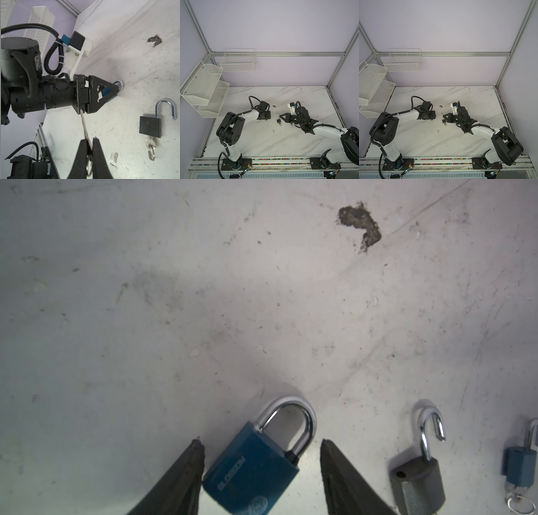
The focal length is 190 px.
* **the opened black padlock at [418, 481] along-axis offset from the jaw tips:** 0.9 cm
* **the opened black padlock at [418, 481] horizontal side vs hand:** right
